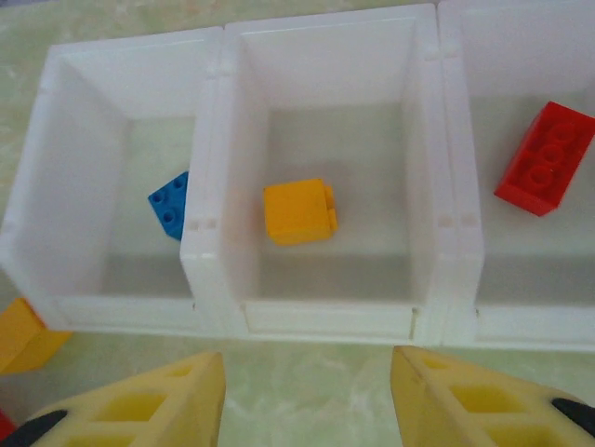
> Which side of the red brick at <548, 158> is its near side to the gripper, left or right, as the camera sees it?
Left.
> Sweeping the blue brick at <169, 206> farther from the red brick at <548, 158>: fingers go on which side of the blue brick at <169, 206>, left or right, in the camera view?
Right.
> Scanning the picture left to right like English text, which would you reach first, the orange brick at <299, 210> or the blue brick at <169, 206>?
The blue brick.
